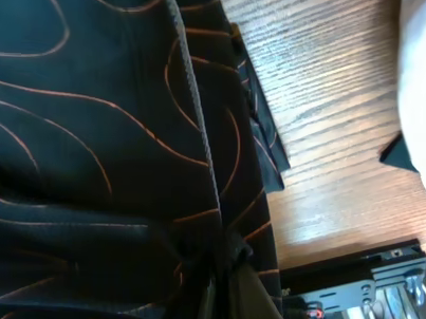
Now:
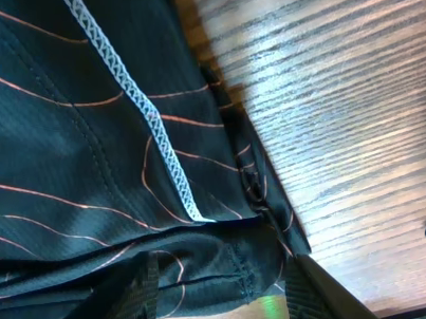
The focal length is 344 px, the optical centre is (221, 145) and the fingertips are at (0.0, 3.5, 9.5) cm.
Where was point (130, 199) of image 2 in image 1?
[147, 91]
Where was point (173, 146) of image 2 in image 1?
[191, 54]
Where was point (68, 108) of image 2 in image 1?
[121, 14]
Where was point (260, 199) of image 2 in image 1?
[252, 111]
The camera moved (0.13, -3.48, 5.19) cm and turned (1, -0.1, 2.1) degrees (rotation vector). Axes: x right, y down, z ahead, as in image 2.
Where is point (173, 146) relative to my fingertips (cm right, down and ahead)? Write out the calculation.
Match in image 1: (191, 54)
Lens distortion: small
Without the rotation = (191, 54) rotated by (-1, 0.1, -2.1) degrees = (189, 62)
Shift in y = 62 - 146 = -84 px
Pixels from centre = 62 - 145 = -83 px
Depth = (focal length * move down - pixels from centre * move ahead) / shift = (344 * (-3.48) - (-83) * 5.19) / (-84) = (-1197.12 - (-430.77)) / (-84) = -766.35 / (-84) = 9.1 cm
Right of the camera = (x - centre x) * depth / focal length = (173 - 221) * 9.1 / 344 = -1.3 cm
Down from the camera = (y - centre y) * depth / focal length = (146 - 145) * 9.1 / 344 = 0.0 cm
Offset = (right, down, depth) - fingertips = (-1.3, 0.0, 9.1) - (0.0, 3.5, 9.5) = (-1.3, -3.5, -0.4) cm
Between the fingers? no
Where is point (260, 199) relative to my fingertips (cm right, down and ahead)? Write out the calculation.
Match in image 1: (252, 111)
Lens distortion: small
Without the rotation = (252, 111) rotated by (-1, 0.1, -2.1) degrees = (251, 116)
Shift in y = 116 - 199 = -83 px
Pixels from centre = 116 - 145 = -29 px
Depth = (focal length * move down - pixels from centre * move ahead) / shift = (344 * (-3.48) - (-29) * 5.19) / (-83) = (-1197.12 - (-150.51)) / (-83) = -1046.61 / (-83) = 12.6 cm
Right of the camera = (x - centre x) * depth / focal length = (260 - 221) * 12.6 / 344 = 1.4 cm
Down from the camera = (y - centre y) * depth / focal length = (199 - 145) * 12.6 / 344 = 2.0 cm
Offset = (right, down, depth) - fingertips = (1.4, 2.0, 12.6) - (0.0, 3.5, 9.5) = (1.4, -1.5, 3.1) cm
Between the fingers? no
